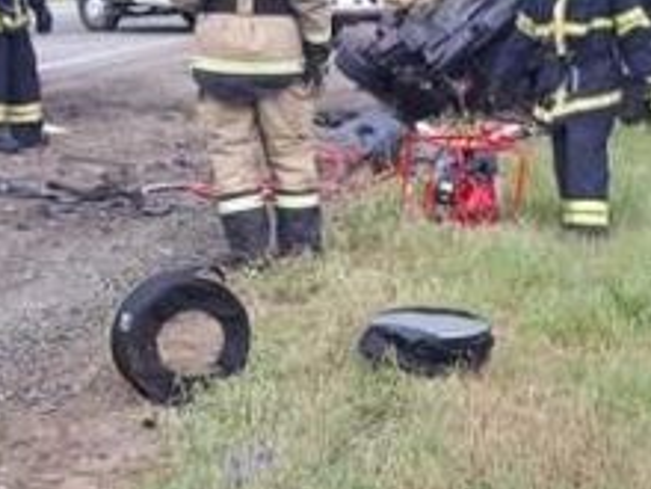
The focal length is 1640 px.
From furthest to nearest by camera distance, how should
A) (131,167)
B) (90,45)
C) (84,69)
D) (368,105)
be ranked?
(90,45) > (84,69) > (368,105) > (131,167)

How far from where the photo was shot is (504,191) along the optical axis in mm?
8619

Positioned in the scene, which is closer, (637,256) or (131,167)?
(637,256)

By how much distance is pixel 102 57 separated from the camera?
17.7m

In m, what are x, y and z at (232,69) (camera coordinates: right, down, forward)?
(-0.37, -0.69, 6.50)

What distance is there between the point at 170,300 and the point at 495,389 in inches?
40.1

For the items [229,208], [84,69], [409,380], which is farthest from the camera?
[84,69]

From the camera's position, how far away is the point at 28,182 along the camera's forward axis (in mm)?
8761

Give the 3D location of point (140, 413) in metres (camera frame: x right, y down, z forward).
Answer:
(-0.56, 0.51, 4.93)

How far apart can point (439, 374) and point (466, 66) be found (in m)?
5.07

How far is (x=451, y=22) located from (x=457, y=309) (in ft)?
14.9

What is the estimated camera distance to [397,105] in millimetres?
10323

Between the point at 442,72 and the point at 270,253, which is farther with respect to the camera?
the point at 442,72

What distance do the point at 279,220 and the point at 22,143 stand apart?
130 inches

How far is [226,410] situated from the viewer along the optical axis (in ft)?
15.4

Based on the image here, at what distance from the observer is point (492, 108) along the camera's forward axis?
9883mm

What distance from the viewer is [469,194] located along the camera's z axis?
7.65 meters

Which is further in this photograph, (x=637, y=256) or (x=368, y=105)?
(x=368, y=105)

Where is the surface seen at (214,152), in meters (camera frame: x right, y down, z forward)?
(-0.45, -0.37, 6.68)

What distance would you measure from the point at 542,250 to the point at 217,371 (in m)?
2.27

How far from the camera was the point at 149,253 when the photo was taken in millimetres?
7250

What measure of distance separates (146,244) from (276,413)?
293 cm

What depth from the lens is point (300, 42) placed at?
659cm
